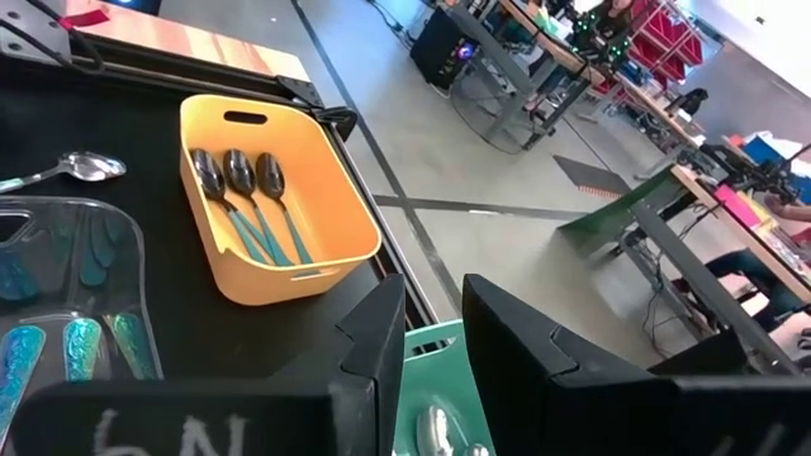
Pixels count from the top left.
Question: How should I move, left or right, to get my gripper in line with the orange bin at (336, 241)? Reply in plain English.
Answer: Left.

Question: Along the approach vector, what's the offset from the TCP to the orange bin? Answer in inches. Reply in plain English.
Answer: Looks like 11.8 inches.

